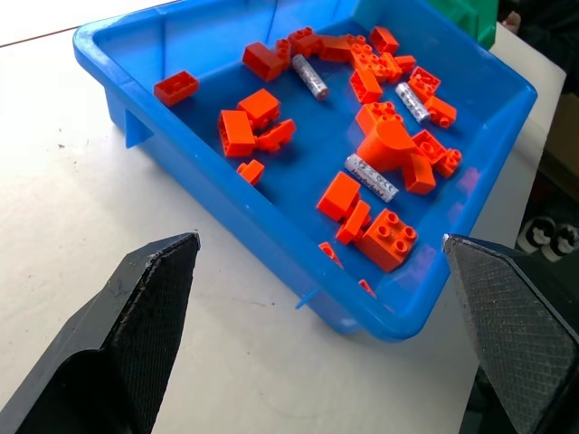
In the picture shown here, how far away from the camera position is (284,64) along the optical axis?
11.89 inches

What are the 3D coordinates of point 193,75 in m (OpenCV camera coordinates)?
(-0.070, -0.105, 0.258)

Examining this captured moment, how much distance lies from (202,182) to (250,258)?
0.05m

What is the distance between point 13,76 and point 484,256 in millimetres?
271

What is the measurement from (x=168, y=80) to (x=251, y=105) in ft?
0.19

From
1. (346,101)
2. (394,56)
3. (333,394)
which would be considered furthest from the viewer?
(394,56)

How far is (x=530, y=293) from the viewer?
0.07 m

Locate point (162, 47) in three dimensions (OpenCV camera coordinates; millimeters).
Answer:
(-79, -107, 219)

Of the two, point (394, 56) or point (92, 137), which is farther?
point (394, 56)

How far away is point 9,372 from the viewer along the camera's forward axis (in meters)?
0.14

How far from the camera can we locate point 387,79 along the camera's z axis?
356 millimetres

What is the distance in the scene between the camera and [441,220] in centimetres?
23.7

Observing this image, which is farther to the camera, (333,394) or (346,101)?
(346,101)

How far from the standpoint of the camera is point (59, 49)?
0.782 feet

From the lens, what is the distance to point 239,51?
282mm

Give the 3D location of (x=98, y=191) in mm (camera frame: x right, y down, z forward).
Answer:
(-109, -16, 202)

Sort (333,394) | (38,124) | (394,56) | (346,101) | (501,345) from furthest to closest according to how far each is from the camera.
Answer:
(394,56) > (346,101) > (38,124) > (333,394) > (501,345)

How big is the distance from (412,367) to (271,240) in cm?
12.3

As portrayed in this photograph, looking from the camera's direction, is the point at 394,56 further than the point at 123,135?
Yes

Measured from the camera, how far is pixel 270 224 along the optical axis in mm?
161

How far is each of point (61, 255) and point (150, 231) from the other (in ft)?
0.15

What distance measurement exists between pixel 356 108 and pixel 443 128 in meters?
0.10

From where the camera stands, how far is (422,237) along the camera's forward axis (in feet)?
0.79
